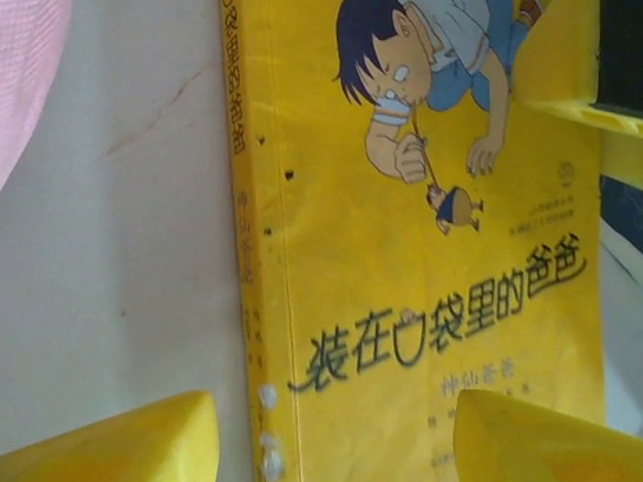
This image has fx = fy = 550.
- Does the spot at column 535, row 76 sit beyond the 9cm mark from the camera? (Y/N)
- Y
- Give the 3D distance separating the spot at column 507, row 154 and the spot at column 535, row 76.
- roughly 5.1cm
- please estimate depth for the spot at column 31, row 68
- roughly 8.9cm
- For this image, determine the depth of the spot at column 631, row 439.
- roughly 7.3cm
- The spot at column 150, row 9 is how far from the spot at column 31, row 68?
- roughly 5.0cm
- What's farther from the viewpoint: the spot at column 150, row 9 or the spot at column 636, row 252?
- the spot at column 636, row 252
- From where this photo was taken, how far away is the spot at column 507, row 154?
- roughly 18.3cm
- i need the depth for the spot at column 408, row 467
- roughly 16.0cm
